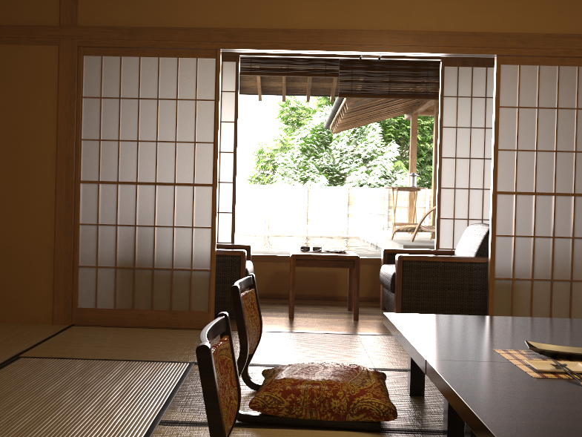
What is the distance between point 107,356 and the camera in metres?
3.65

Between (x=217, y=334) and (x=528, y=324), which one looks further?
(x=528, y=324)

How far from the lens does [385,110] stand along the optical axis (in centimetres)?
985

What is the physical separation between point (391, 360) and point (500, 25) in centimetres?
241

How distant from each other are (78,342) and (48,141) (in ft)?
4.74

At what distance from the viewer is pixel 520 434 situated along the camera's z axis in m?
1.53

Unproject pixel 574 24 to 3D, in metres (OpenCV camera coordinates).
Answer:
(1.93, -1.32, 4.52)

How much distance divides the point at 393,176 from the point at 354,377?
51.2 ft

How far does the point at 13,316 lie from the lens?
4538 mm

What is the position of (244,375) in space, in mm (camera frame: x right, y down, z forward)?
(-218, 729, 3065)

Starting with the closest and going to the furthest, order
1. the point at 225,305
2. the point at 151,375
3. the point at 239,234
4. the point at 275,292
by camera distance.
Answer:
the point at 151,375, the point at 225,305, the point at 275,292, the point at 239,234

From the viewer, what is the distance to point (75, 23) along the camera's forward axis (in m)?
4.49

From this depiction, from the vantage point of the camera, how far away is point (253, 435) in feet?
8.12

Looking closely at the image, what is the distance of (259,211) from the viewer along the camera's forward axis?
12305 millimetres

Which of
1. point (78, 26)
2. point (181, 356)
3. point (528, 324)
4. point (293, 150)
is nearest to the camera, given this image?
point (528, 324)

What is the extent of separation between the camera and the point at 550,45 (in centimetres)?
451

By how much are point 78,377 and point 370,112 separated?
711 centimetres

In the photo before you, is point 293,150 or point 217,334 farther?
point 293,150

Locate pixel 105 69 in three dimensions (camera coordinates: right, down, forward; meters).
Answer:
(-2.35, -1.89, 8.27)

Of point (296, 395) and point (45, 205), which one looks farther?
point (45, 205)

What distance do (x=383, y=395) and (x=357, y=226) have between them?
9749 millimetres

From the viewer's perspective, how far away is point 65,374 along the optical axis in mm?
3245

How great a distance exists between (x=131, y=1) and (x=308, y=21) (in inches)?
48.5
